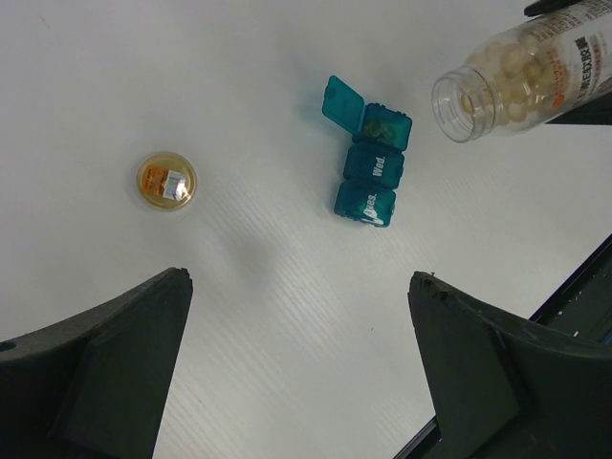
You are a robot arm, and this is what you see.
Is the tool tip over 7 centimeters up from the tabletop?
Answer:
Yes.
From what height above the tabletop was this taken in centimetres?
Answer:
27.2
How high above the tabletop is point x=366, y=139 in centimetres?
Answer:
1.9
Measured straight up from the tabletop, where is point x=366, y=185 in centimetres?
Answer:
1.9
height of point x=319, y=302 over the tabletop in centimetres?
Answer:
0.0
